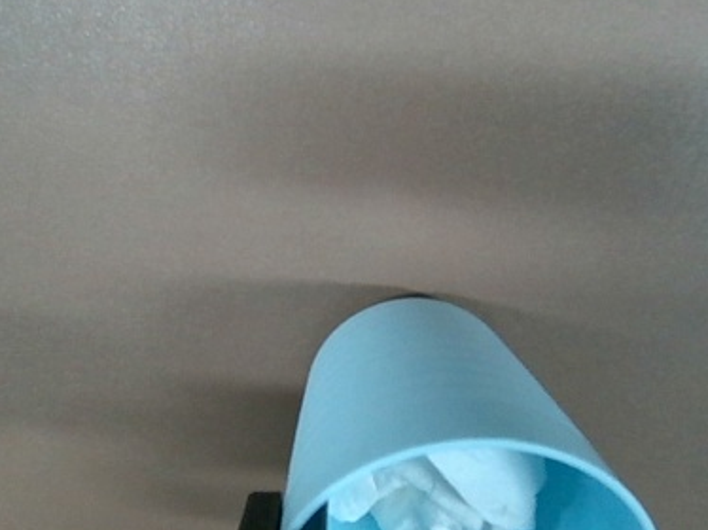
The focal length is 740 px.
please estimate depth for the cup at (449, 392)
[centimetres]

~14.1 centimetres.

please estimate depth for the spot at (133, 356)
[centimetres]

~21.0 centimetres.

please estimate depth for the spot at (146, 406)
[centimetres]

~21.4 centimetres.

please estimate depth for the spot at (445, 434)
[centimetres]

~12.4 centimetres.

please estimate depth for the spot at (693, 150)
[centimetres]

~19.7 centimetres.

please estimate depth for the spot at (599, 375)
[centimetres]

~21.4 centimetres.

